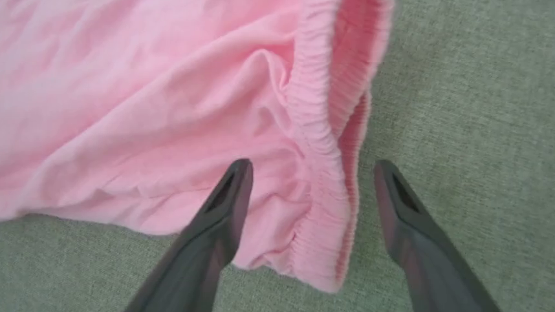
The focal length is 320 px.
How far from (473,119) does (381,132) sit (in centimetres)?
4.1

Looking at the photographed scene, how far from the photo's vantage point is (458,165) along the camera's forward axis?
0.439 feet

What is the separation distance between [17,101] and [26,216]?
0.066m

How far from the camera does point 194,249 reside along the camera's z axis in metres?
0.076

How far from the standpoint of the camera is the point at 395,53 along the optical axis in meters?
0.143

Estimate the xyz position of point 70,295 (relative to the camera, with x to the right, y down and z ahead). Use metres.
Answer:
(-0.110, 0.074, 0.187)

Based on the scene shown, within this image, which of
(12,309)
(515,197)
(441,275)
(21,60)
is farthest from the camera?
(12,309)

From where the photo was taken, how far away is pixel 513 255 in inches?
5.02

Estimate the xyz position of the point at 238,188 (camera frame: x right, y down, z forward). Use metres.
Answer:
(-0.011, 0.009, 0.095)

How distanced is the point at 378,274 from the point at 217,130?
95 mm

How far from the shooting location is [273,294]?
15.4 cm

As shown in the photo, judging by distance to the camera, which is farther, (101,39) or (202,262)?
(101,39)

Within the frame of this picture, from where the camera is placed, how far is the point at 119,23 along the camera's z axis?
0.163 m

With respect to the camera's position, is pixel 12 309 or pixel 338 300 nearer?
pixel 338 300

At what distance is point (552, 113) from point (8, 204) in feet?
0.887

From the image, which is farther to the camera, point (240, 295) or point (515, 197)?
point (240, 295)

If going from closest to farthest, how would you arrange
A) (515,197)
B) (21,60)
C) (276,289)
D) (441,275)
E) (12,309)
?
(441,275) → (515,197) → (276,289) → (21,60) → (12,309)

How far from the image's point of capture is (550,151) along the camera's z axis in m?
0.126

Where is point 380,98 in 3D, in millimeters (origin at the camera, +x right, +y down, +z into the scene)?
(48, -27, 143)

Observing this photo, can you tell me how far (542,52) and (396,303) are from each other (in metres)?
0.133

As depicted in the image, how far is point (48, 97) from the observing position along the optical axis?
0.167m

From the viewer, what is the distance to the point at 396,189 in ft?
0.301

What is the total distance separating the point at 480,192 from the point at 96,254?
0.191 meters
